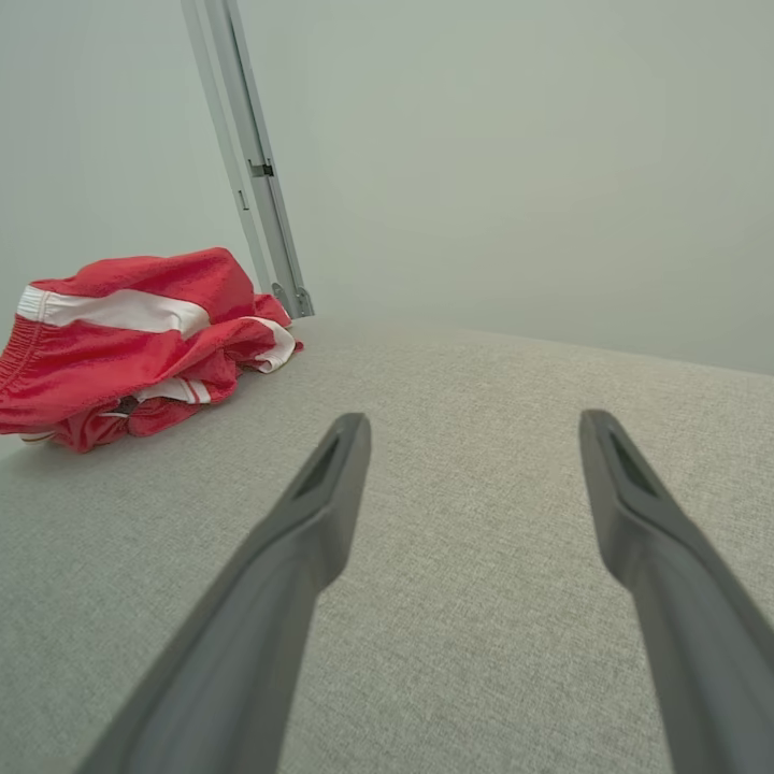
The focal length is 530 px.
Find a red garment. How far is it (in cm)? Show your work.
Position in the image: (138, 334)
Endpoints: (96, 262), (151, 434)
Apparent size = √((151 − 96)² + (434 − 262)²) = 181 px
True size ≈ 13.9 cm
Distance = focal length × true size / apparent size = 530 × 13.9 / 181 = 40.7 cm
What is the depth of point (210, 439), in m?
0.412
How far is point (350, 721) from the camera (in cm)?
21.7
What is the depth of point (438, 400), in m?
0.420
